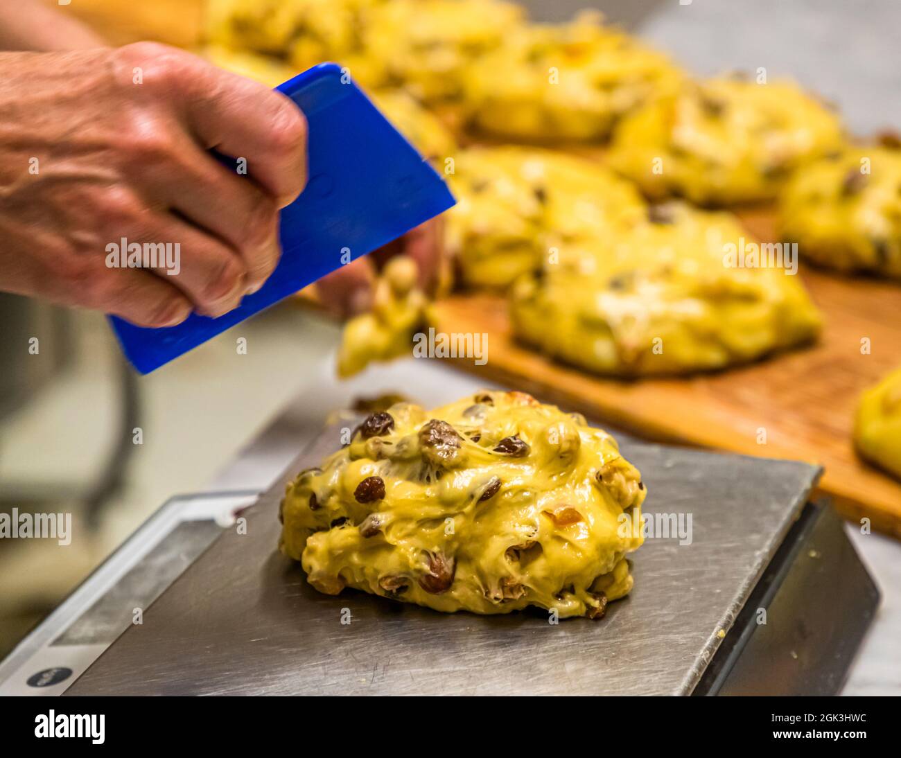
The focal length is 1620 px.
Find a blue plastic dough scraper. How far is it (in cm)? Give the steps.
Location: (326, 209)
Endpoints: (147, 371), (396, 131)
Apparent size = √((396 − 147)² + (371 − 131)²) = 346 px
True size ≈ 11.8 cm
Distance = focal length × true size / apparent size = 1620 × 11.8 / 346 = 55.2 cm
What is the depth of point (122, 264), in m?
0.521
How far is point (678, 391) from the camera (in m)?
0.828
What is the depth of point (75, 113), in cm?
51.1
